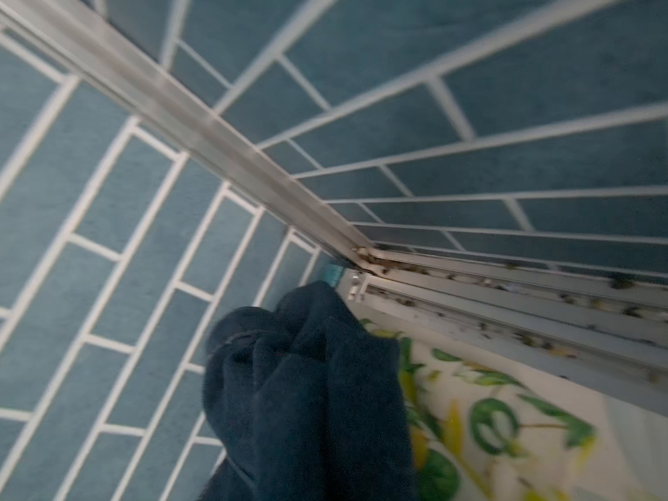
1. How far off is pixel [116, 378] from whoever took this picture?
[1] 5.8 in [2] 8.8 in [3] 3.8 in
[2] 8.8 in
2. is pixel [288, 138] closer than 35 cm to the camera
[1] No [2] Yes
[2] Yes
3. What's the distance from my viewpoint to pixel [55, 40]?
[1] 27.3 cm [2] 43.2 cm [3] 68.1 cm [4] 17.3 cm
[4] 17.3 cm
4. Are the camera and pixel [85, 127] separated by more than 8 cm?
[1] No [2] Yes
[2] Yes
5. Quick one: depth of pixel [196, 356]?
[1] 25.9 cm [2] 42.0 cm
[1] 25.9 cm
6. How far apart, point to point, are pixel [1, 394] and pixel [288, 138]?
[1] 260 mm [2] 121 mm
[1] 260 mm
